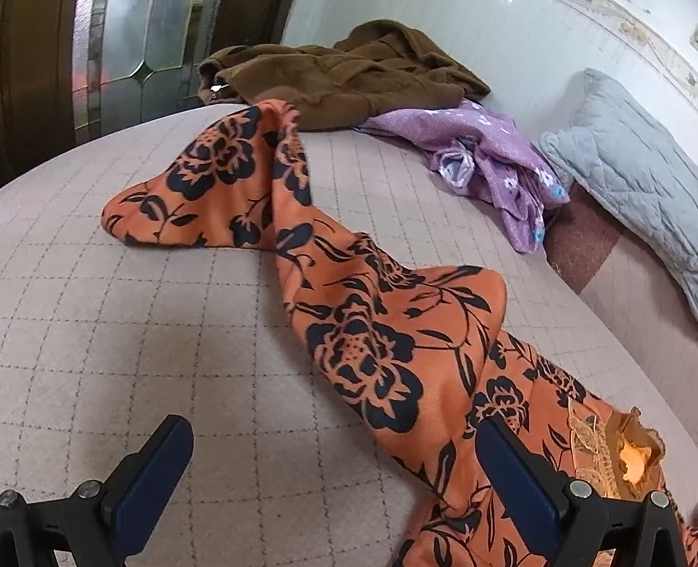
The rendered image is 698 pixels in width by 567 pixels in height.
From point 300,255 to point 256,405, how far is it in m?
0.086

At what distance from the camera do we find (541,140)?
397mm

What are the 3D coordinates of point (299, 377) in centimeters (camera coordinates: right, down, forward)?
(-3.0, 5.6, 19.3)

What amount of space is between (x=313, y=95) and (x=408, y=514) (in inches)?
18.96

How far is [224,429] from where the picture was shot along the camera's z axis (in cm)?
15.4

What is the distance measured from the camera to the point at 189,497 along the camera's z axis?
0.122 metres

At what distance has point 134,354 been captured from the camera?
162 millimetres

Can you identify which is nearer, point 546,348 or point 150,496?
point 150,496

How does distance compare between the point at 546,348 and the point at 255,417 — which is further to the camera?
the point at 546,348

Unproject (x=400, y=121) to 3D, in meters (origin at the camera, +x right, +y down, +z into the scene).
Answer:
(0.073, -0.228, 0.426)

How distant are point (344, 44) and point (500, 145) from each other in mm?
559

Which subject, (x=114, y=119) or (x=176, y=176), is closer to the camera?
(x=176, y=176)

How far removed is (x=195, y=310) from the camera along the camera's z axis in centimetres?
19.8

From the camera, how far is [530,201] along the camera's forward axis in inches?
15.68

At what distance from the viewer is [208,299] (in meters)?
0.208

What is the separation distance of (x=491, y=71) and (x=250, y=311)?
0.797 metres

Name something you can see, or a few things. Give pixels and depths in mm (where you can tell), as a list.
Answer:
- quilted bed cover (115,328): 167 mm
- white glossy wall (442,7)
- leaded glass door panel (137,39)
- purple flowered garment (490,160): 396 mm
- grey quilted pillow (660,219)
- brown fleece garment (344,75): 436 mm

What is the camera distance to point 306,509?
0.456ft
